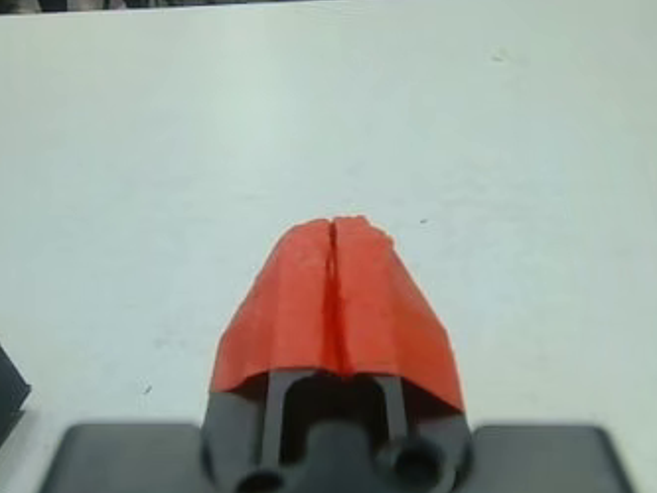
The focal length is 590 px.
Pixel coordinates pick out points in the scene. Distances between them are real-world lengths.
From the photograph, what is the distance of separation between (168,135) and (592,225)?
0.27m

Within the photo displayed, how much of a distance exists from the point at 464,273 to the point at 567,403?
0.07 metres

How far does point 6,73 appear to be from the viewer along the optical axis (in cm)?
56.2

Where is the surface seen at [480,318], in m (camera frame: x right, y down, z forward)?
(0.055, 0.026, 0.210)

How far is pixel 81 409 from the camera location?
18.9 cm

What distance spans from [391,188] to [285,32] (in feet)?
1.18

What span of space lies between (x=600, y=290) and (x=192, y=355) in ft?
0.50

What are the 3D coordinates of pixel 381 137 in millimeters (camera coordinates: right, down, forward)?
(32, -65, 357)

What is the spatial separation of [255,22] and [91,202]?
400mm

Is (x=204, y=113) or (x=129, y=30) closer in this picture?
(x=204, y=113)

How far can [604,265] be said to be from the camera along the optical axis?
231 millimetres

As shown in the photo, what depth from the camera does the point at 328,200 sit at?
29.6 centimetres

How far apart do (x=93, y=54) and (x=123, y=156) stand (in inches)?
11.29

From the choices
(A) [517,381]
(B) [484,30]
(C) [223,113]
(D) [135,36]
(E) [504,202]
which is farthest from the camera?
(D) [135,36]

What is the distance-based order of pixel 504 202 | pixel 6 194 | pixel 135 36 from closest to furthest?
pixel 504 202
pixel 6 194
pixel 135 36

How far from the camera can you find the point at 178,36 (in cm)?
62.5

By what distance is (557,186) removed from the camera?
0.29 m

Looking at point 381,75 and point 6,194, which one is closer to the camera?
point 6,194

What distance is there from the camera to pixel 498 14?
585mm

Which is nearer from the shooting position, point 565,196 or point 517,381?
point 517,381

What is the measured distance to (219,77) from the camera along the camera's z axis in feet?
1.61

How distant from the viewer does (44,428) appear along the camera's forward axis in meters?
0.18

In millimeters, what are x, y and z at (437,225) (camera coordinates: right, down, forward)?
(49, -9, 266)
